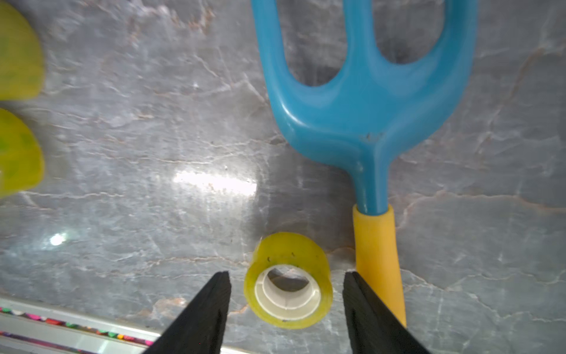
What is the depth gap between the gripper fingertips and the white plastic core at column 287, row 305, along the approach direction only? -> Roughly 0.8 cm.
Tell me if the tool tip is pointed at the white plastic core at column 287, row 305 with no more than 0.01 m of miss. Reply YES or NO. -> NO
